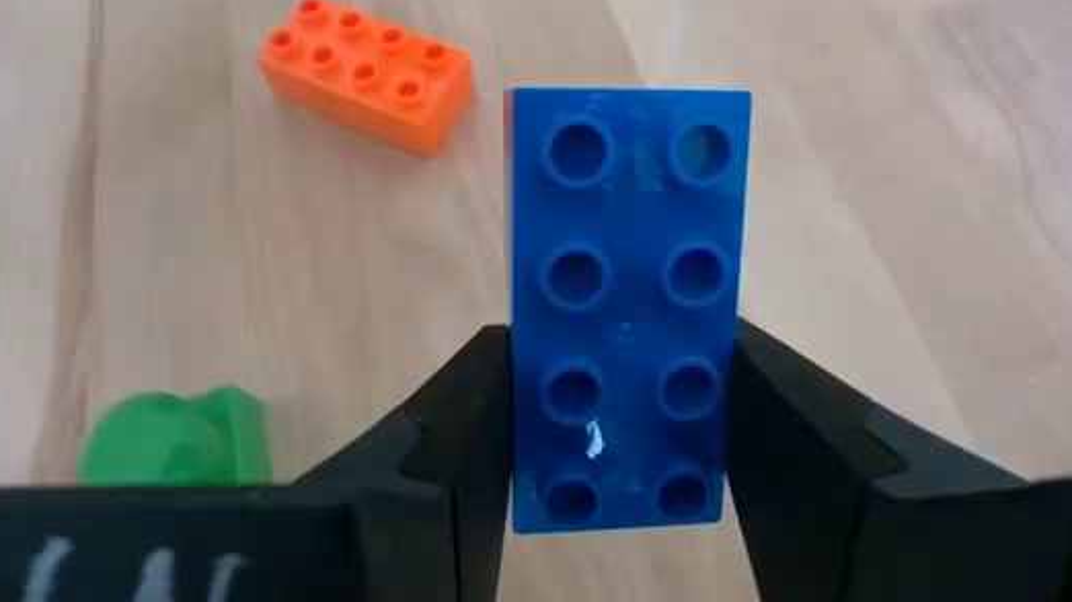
Prompt: Trimming the image upward from its lower edge, which of the blue block seen at (625, 153) or the green block seen at (169, 440) is the last to be trimmed off?
a. the green block b. the blue block
Response: b.

Prompt: If someone at the camera is told to take the leftmost of the two, which do they pick, the green block seen at (169, 440) or the small orange block seen at (383, 79)?
a. the green block b. the small orange block
Response: a.

Prompt: Suppose an object were set at the exact midpoint of the blue block seen at (625, 153) and the green block seen at (169, 440). Would it show up right of the blue block seen at (625, 153) in the image?
a. no b. yes
Response: a.

Prompt: If both were the same real size, which would look bigger in the photo: the small orange block seen at (383, 79) or the green block seen at (169, 440)?
a. the green block b. the small orange block
Response: a.

Prompt: Applying a synthetic depth-of-field filter focused right near the lens, which would lose more detail, the green block seen at (169, 440) or the small orange block seen at (383, 79)?
a. the small orange block b. the green block
Response: a.

